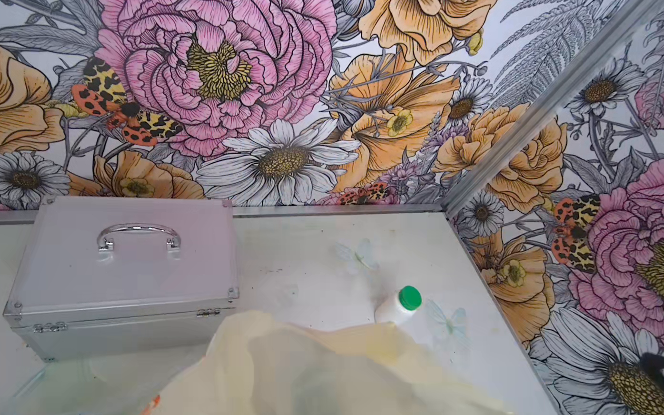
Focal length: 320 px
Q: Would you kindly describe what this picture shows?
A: A closed silvery case with a handle and a small white bottle with a green cap sit on a pale surface in front of floral-patterned walls, with a crumpled cream-coloured sheet or bag in the foreground.
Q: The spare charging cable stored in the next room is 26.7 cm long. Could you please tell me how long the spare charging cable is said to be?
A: 26.7 cm
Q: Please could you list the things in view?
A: A silvery case, a white bottle with a green cap, a crumpled cream-coloured sheet or bag, a pale surface with butterfly designs, and floral walls.
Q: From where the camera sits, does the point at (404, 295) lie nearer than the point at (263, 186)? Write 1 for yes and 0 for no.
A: 1
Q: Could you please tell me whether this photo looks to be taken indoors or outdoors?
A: Indoors
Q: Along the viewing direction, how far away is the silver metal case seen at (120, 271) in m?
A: ~0.388 meters.
